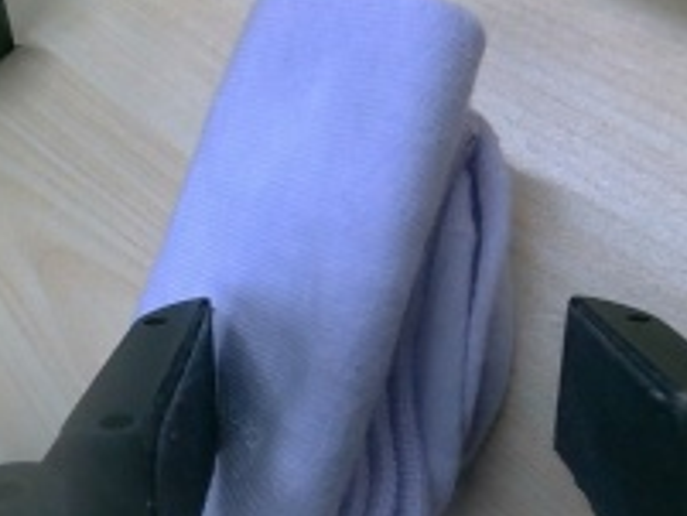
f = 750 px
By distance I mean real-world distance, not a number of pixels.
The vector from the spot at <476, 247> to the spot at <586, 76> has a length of 0.033 m.
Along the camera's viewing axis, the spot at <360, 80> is 0.105 m out.
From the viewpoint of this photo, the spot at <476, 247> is 0.111 m away.
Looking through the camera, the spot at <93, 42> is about 0.170 m away.
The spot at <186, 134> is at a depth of 0.152 m.
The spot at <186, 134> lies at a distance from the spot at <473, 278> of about 0.072 m.
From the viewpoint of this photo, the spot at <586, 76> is 0.118 m away.
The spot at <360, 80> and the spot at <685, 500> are 0.067 m apart.
